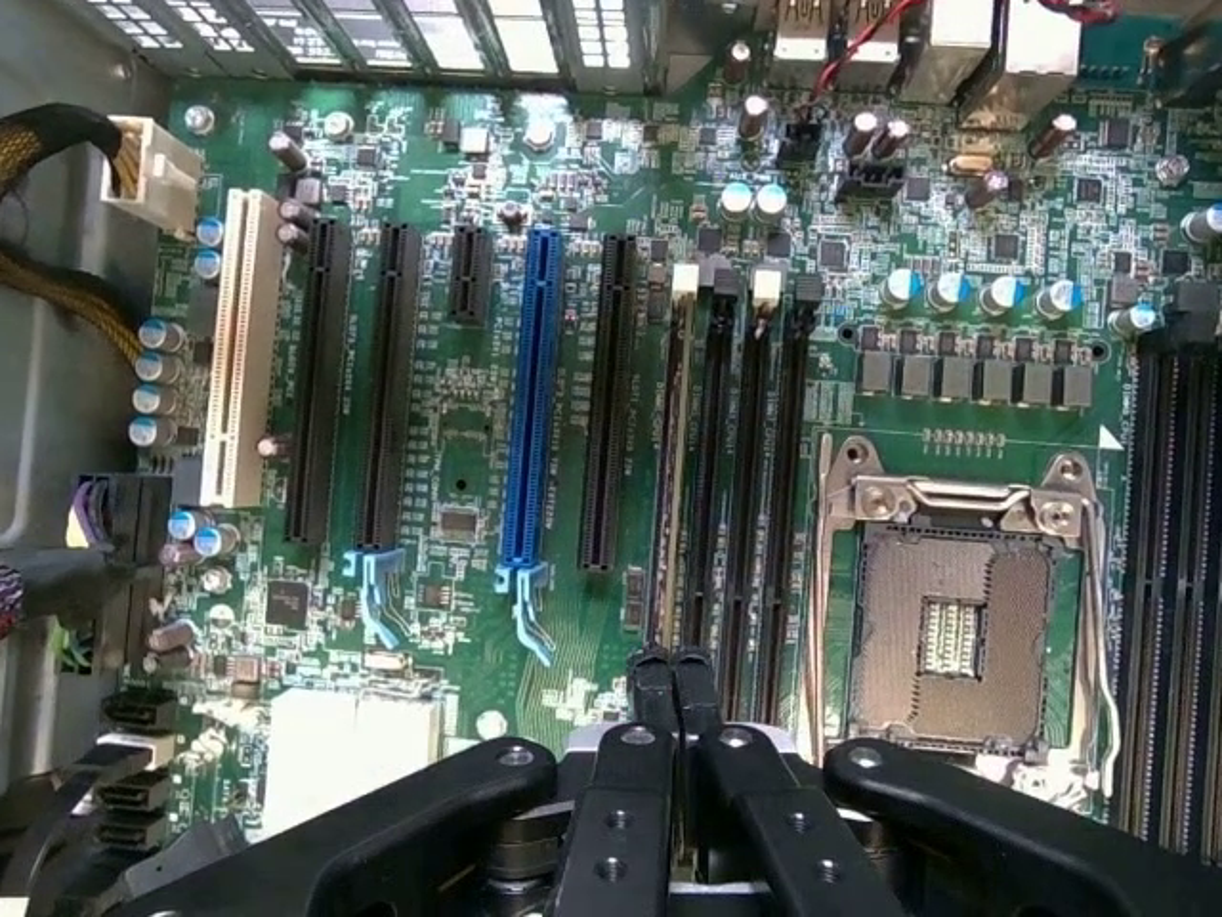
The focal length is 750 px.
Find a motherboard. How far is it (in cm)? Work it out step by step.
Position in the image: (545, 383)
Opposite edges: (142, 455), (1133, 433)
Apparent size = √((1133 − 142)² + (455 − 433)²) = 991 px
Actual size ≈ 27.4 cm
Depth = focal length × actual size / apparent size = 750 × 27.4 / 991 = 20.7 cm
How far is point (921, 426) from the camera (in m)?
0.200
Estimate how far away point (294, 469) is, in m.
0.202
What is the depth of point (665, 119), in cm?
20.8
